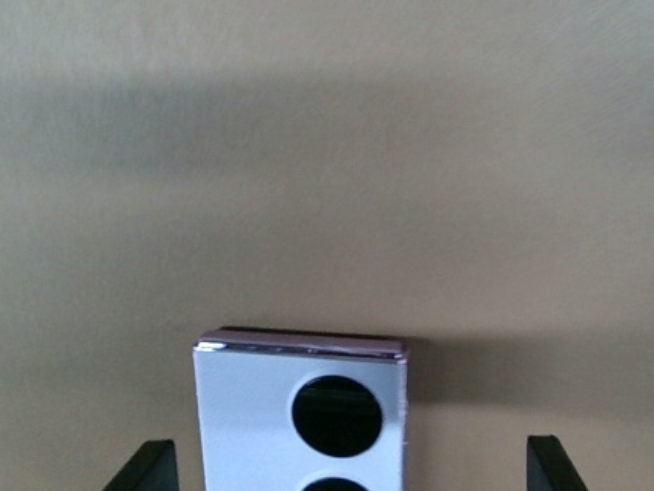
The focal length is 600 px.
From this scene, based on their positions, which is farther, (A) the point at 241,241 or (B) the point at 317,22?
(A) the point at 241,241

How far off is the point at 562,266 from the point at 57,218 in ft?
0.587

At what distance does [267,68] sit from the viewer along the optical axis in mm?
193

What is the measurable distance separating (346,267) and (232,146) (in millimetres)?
56

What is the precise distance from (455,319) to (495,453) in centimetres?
5.5

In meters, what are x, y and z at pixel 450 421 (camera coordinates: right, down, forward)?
(0.045, 0.064, 0.214)

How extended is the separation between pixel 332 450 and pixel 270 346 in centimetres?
4.2

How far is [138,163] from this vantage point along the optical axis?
21.2 cm

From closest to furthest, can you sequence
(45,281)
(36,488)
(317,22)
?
(317,22) → (45,281) → (36,488)

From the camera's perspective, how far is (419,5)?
0.177 meters

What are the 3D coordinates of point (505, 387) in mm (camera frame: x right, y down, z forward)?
(63, 50, 206)

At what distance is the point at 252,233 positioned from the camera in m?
0.210

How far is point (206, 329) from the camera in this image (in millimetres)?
225

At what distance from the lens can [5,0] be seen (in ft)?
0.676

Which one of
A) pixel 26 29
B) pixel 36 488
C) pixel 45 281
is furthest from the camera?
pixel 36 488

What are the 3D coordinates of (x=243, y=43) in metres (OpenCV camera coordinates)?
(-0.026, -0.065, 0.192)

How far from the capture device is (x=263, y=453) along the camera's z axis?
216 mm

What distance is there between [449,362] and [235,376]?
7.4 centimetres

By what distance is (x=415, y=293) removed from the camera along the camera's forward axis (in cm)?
20.3

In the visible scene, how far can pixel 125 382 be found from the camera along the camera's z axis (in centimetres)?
24.0

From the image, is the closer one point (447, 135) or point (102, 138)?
point (447, 135)

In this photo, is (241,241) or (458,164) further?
(241,241)

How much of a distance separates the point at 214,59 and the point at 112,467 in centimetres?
16.9
